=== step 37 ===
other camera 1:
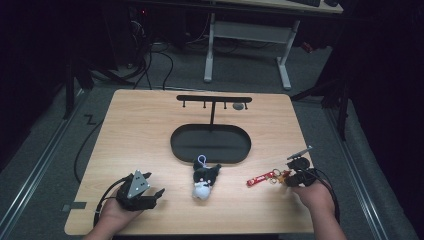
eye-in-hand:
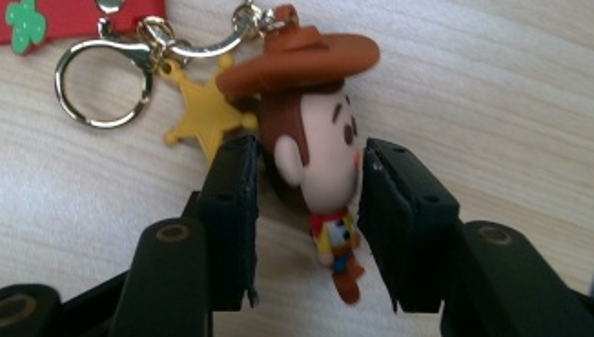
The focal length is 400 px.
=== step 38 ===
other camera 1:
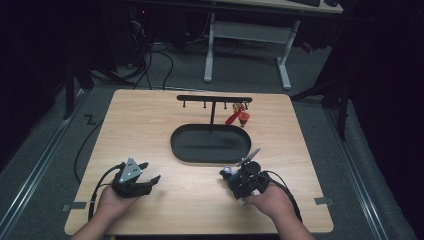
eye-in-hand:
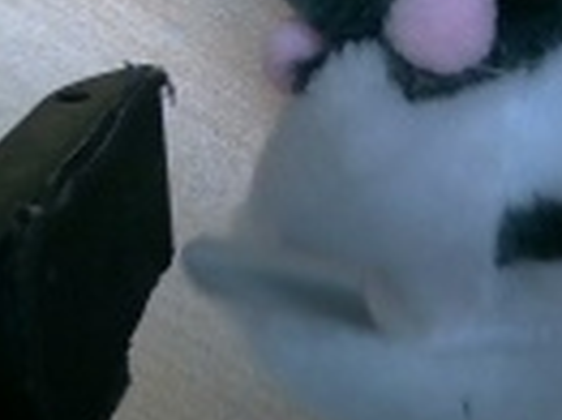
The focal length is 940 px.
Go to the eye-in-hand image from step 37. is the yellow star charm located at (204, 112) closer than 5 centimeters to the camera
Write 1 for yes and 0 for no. 0
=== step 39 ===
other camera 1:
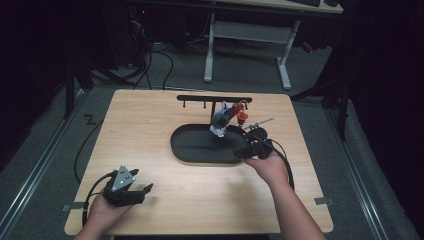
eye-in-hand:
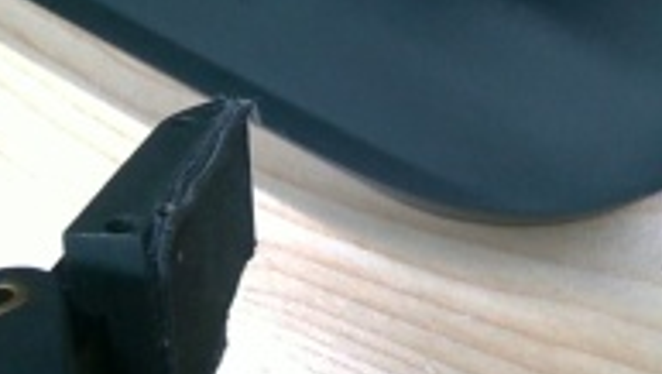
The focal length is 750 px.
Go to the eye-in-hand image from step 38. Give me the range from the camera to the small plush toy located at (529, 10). 8.7 centimeters
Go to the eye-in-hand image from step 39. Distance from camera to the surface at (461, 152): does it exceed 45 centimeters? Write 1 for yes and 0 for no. 0
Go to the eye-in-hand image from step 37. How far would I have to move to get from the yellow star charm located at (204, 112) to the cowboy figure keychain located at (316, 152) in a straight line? 3.0 centimeters
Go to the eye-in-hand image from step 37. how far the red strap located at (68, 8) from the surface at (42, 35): 0.9 centimeters
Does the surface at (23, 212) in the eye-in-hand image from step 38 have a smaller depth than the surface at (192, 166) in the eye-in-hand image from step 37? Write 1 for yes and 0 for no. 1
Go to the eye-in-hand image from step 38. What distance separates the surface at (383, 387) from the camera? 9.6 centimeters
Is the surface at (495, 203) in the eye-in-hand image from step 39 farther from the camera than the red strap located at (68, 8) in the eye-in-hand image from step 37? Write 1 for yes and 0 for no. 1
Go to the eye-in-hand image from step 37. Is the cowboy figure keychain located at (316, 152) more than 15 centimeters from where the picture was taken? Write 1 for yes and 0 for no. 0
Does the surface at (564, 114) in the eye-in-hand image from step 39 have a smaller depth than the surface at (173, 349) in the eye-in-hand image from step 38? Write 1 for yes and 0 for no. 0
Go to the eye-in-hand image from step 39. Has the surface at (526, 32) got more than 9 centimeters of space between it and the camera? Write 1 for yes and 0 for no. 1
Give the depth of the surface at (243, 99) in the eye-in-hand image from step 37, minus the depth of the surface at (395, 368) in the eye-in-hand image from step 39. -9.6 centimeters
